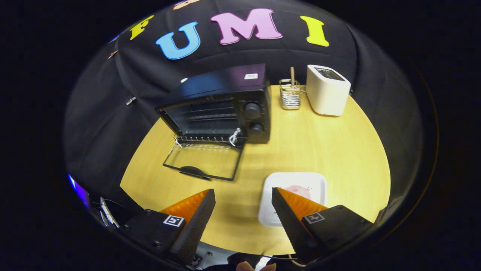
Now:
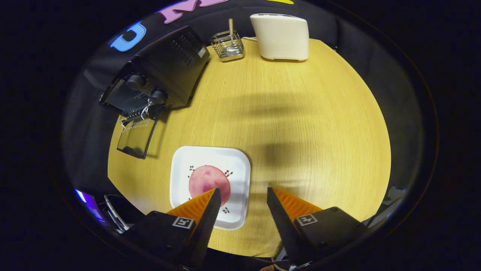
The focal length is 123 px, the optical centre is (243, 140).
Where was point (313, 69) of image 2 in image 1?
[344, 122]
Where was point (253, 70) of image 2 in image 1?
[310, 122]
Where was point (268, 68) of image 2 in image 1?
[318, 121]
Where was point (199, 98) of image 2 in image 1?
[274, 138]
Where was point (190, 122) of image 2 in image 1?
[271, 156]
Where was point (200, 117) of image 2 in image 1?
[280, 153]
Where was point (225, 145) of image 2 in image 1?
[305, 172]
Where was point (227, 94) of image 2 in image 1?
[298, 138]
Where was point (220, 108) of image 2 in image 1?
[296, 147]
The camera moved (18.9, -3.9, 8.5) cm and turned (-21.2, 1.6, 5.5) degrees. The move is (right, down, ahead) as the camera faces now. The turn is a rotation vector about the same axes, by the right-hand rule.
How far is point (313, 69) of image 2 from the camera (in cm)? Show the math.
Match in image 1: (344, 122)
Lens distortion: too large to triangulate
Estimated depth ~ 20.6 cm
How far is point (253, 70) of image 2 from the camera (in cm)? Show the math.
Match in image 1: (310, 122)
Lens distortion: too large to triangulate
Estimated depth ~ 24.9 cm
